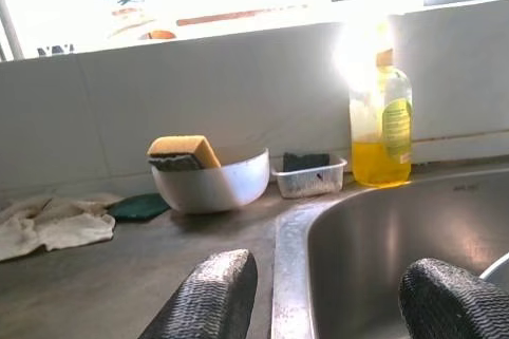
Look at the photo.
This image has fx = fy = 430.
the sponge located at (168, 151) length: 2.8 in.
the smaller bowl located at (213, 189) z distance from camera: 18.6 in.
the sponge located at (168, 151) aperture needed: 1.3 in.
